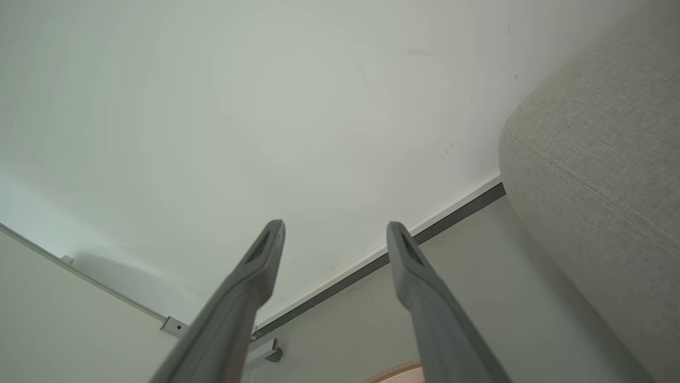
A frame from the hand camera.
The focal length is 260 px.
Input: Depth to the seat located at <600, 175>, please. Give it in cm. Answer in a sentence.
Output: The depth of the seat located at <600, 175> is 21.1 cm.
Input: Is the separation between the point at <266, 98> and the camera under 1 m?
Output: yes
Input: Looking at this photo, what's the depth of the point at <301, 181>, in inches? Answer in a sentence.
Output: Seen from the camera, the point at <301, 181> lies at a depth of 26.6 in.
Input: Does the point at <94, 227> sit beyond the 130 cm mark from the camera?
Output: no
